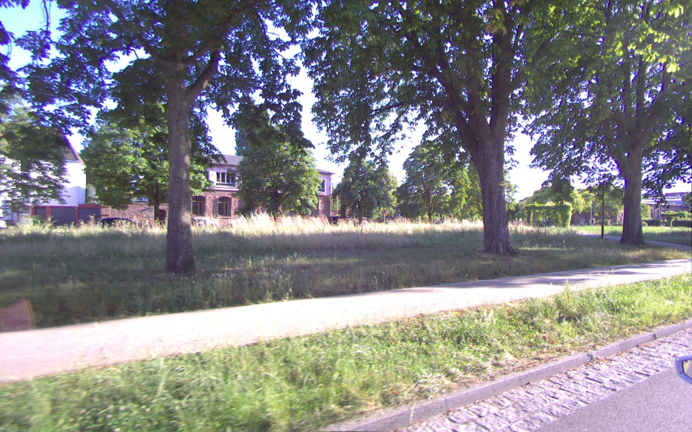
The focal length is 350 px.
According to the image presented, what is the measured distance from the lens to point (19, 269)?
7529 mm

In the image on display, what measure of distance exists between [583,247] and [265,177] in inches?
1066

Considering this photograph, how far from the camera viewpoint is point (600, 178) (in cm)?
2127

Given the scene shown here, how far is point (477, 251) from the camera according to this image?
11716mm

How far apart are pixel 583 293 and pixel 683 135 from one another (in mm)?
18383

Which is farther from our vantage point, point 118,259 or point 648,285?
point 118,259

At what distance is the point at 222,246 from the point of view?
37.3ft

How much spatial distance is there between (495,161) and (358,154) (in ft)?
15.6

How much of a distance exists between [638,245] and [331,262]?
1533cm

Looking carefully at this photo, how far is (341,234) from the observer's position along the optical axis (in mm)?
14560

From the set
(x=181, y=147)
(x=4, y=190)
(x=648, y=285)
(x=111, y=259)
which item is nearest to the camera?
(x=181, y=147)

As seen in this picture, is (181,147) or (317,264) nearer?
(181,147)

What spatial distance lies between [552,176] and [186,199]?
18.8m

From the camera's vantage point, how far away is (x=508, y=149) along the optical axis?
648 inches

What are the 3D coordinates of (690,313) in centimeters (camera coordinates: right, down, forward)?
(566, 151, 589)

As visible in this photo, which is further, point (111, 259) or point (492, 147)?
point (492, 147)

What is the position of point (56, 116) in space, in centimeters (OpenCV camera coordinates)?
(-697, -234, 847)

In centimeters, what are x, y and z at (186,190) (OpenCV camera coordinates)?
(-336, -57, 735)

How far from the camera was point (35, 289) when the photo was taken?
5.49 m

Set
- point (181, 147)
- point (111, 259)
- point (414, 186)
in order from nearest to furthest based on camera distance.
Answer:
point (181, 147) → point (111, 259) → point (414, 186)

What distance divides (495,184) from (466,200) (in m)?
37.0

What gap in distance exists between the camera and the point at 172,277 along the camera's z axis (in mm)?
6889

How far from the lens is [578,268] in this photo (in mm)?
10181
